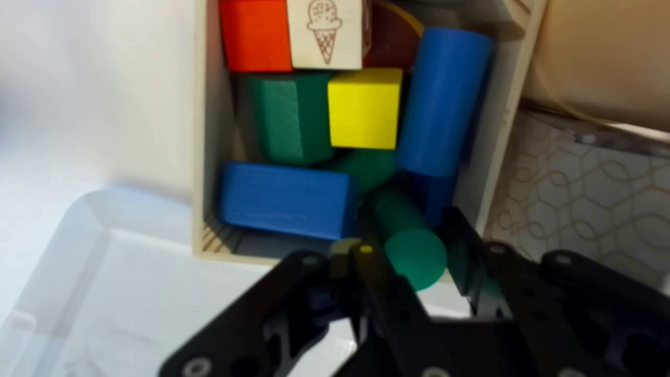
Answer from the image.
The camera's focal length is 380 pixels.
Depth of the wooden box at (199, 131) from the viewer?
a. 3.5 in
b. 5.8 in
b
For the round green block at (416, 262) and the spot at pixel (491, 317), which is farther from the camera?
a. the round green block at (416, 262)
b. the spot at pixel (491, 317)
a
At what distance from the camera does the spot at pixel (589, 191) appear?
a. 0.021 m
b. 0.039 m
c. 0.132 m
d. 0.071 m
c
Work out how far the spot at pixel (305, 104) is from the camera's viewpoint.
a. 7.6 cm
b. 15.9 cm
b
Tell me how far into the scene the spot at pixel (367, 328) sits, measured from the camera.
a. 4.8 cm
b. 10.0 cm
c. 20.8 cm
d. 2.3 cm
b
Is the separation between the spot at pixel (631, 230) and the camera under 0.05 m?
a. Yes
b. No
b
